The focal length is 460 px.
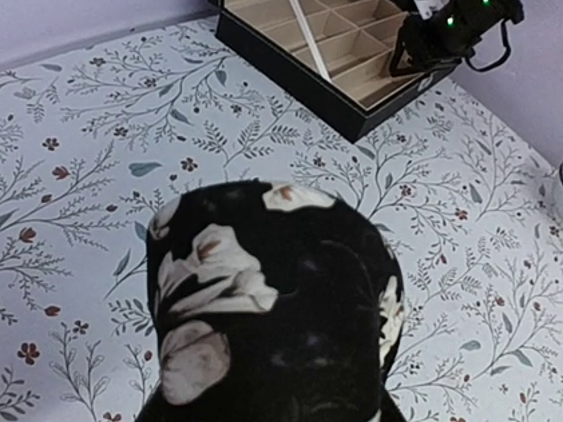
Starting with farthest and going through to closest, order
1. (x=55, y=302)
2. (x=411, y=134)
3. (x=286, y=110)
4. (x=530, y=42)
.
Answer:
(x=530, y=42)
(x=411, y=134)
(x=286, y=110)
(x=55, y=302)

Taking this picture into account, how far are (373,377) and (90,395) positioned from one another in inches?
11.30

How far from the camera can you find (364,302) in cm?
7.7

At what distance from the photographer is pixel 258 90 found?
1.793 ft

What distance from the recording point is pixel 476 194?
0.542 metres

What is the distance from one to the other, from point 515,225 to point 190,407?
1.819 feet

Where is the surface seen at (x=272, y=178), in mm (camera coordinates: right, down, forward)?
(-10, -33, 463)

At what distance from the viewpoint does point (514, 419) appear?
14.25 inches

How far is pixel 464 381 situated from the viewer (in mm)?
377

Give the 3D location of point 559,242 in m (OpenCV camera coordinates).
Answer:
(0.370, 0.050, 0.533)

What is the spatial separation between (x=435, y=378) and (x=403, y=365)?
1.32 inches

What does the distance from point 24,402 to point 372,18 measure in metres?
0.719

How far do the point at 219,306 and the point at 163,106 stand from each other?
0.450m

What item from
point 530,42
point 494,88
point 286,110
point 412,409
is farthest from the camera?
point 494,88

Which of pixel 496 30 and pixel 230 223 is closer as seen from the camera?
pixel 230 223

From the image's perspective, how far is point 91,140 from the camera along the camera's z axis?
427 mm

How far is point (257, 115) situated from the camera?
517 millimetres

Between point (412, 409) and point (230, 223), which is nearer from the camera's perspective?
point (230, 223)

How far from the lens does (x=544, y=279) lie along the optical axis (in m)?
0.481

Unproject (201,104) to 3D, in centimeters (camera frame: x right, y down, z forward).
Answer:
(-9.1, -12.0, 50.1)

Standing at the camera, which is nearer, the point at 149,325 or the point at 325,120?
the point at 149,325

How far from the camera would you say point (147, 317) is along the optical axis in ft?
1.115
